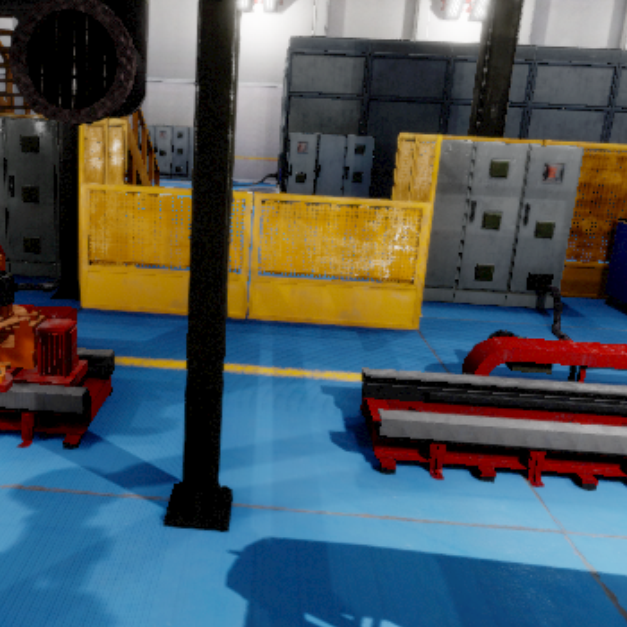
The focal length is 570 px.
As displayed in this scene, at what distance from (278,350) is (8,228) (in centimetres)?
448

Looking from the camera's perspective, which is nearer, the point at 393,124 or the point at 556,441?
the point at 556,441

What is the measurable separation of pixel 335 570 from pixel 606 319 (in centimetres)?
632

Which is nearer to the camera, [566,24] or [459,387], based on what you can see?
[459,387]

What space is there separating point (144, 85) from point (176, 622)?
8.95 feet

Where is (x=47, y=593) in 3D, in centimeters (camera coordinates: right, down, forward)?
(-127, 132, 273)

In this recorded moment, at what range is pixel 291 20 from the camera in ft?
72.6

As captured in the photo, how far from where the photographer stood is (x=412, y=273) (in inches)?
287

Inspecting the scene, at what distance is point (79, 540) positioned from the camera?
3084mm

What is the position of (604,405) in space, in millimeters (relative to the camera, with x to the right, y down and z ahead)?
(2135, 653, 4726)

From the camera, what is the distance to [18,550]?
295cm

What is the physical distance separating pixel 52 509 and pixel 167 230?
3.81 m

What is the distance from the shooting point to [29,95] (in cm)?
250

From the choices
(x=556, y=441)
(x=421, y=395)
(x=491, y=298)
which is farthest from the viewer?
(x=491, y=298)

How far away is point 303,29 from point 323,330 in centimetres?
1951

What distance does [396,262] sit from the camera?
6756mm

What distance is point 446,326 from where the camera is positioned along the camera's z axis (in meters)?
7.23

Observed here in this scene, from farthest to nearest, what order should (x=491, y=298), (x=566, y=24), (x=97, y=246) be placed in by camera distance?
(x=566, y=24), (x=491, y=298), (x=97, y=246)

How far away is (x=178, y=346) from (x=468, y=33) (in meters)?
22.0

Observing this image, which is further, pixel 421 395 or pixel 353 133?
pixel 353 133

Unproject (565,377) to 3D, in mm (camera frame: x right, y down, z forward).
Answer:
(2392, 572, 6049)

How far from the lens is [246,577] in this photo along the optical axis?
3.01 metres

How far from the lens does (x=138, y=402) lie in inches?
181
